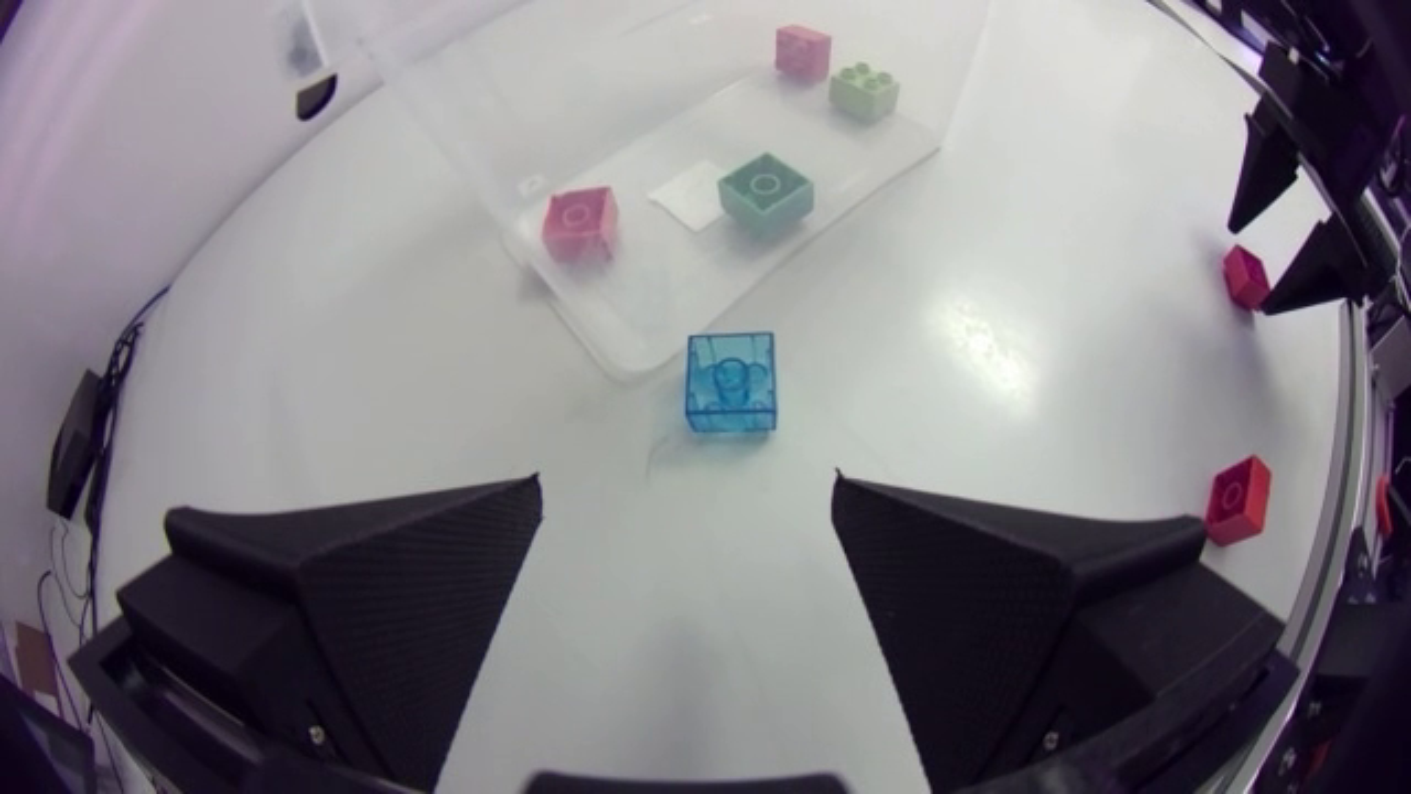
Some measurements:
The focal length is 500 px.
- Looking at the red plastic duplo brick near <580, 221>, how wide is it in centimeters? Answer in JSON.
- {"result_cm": 3.4}
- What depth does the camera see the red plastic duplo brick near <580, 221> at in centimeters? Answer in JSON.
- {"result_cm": 22.0}
